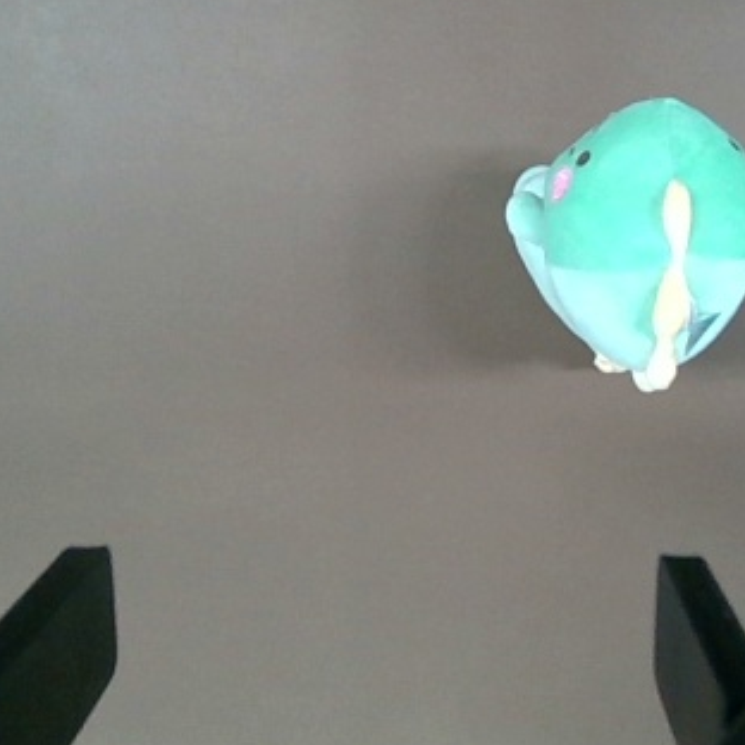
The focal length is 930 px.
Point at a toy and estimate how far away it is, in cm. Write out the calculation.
Position in the image: (643, 230)
Opposite edges: (578, 141), (725, 327)
Size in the image = sqrt((725 - 578)**2 + (327 - 141)**2) = 237 px
Physical size ~ 10.6 cm
Depth = focal length * physical size / size in the image = 930 * 10.6 / 237 = 41.6 cm
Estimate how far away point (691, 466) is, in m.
0.591
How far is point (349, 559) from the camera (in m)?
0.605
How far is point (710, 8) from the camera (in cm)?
56.2
